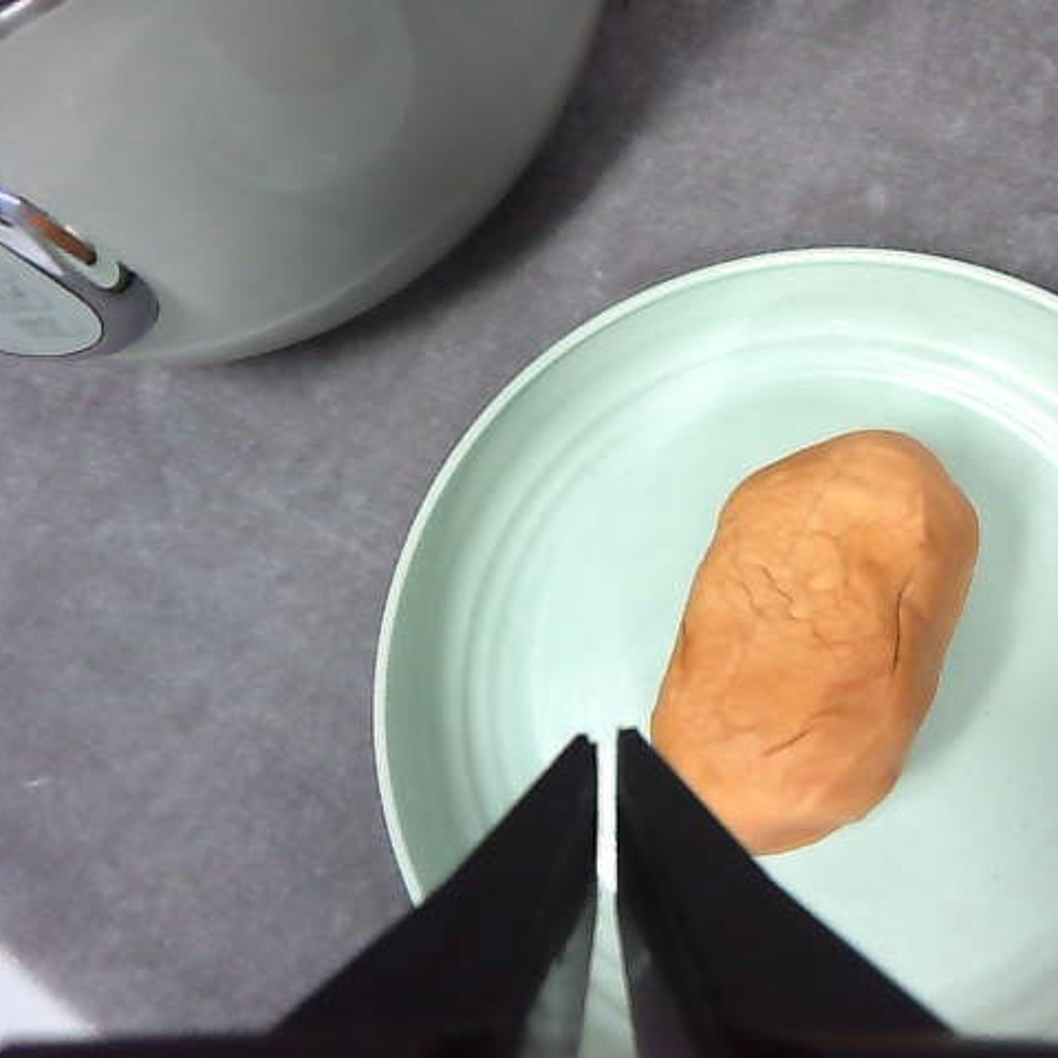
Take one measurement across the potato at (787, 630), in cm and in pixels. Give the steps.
True size ≈ 5.0 cm
Edges: (690, 599), (938, 678)
Apparent size = √((938 - 690)² + (678 - 599)²) = 260 px
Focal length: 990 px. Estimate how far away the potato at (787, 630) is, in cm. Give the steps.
Distance from the camera = focal length · true size / apparent size = 990 · 5.0 / 260 = 19.0 cm
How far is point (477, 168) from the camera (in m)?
0.256
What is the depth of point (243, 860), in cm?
26.7
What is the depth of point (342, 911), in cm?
25.6
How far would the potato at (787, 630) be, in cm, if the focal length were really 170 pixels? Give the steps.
Distance from the camera = focal length · true size / apparent size = 170 · 5.0 / 260 = 3.3 cm
